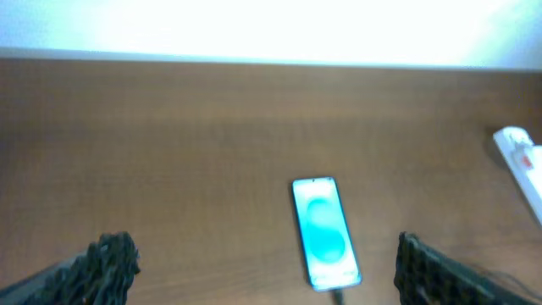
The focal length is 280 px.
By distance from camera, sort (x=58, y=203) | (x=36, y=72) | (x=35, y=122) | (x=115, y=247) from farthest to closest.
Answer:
(x=36, y=72)
(x=35, y=122)
(x=58, y=203)
(x=115, y=247)

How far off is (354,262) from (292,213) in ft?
0.37

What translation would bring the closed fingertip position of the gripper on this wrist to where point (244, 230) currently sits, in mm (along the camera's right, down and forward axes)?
(-39, 79, 308)

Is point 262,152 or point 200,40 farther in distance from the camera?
point 200,40

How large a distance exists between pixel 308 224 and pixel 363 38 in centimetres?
38.2

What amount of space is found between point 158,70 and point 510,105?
789 mm

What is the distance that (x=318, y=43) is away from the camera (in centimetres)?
54.4

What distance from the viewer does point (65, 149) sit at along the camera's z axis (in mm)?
410

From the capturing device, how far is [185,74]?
1.690 feet

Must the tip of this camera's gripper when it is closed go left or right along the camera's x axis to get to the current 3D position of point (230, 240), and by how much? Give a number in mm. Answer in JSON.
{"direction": "left", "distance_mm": 57}

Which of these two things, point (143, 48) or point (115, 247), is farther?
point (143, 48)

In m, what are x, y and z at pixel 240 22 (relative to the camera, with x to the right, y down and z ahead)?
(-0.053, -0.227, 0.477)

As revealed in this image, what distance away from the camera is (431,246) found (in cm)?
44.3

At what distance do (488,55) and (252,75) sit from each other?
561 mm

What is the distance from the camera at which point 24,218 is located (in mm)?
359

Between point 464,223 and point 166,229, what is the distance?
49.2 cm

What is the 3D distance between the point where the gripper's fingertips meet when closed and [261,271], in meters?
0.32

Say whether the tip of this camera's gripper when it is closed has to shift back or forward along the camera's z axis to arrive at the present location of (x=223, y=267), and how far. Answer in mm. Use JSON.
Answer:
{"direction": "forward", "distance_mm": 280}

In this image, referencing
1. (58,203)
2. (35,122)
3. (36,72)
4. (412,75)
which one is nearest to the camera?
(58,203)

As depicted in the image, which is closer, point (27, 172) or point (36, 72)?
point (27, 172)

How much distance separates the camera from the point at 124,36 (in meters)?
0.47

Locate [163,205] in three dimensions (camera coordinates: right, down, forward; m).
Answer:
(-0.157, 0.076, 0.398)

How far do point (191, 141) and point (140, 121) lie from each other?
0.09 meters

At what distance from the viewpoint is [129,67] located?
1.637 ft

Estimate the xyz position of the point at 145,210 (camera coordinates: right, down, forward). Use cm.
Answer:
(-18.0, 8.2, 39.1)

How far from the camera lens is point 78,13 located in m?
0.42

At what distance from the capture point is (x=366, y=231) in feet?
1.43
